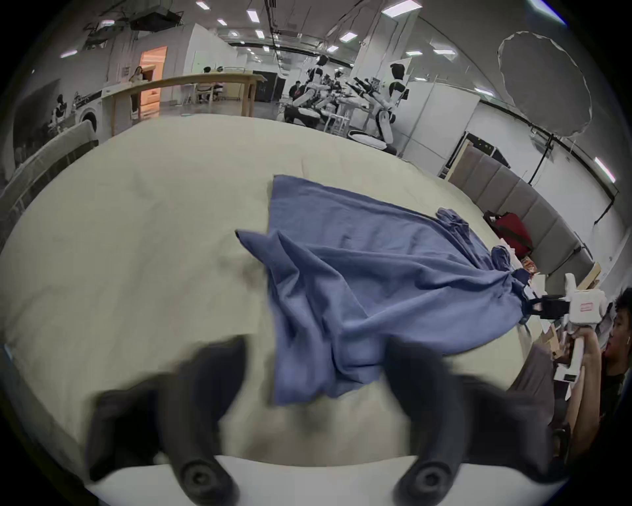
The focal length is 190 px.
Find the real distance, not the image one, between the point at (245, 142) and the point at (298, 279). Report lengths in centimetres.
44.8 centimetres

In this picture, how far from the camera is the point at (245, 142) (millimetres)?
427 millimetres

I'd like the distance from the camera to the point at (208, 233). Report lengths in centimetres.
18.4 centimetres

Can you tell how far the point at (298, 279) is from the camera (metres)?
0.171 metres

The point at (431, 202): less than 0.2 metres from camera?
nope

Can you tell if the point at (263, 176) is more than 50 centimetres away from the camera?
nope

